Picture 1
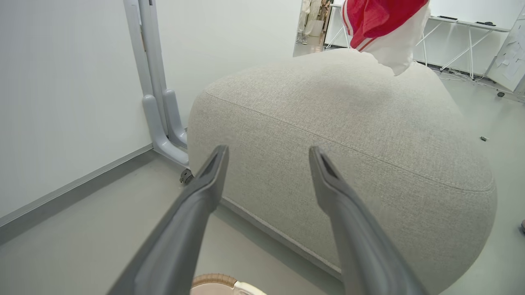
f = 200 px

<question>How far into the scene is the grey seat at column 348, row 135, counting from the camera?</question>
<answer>0.283 m</answer>
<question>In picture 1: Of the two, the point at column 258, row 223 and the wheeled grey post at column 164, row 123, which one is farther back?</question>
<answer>the wheeled grey post at column 164, row 123</answer>
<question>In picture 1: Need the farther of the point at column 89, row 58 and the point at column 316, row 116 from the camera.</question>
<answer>the point at column 89, row 58</answer>
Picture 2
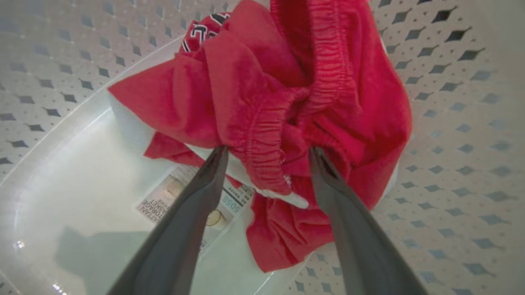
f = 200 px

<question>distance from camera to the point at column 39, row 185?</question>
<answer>0.115 m</answer>
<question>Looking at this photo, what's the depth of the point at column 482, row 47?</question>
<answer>0.092 m</answer>
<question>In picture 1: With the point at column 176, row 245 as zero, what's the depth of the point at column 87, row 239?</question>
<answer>0.364 m</answer>
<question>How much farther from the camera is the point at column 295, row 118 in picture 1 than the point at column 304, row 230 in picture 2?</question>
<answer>0.181 m</answer>
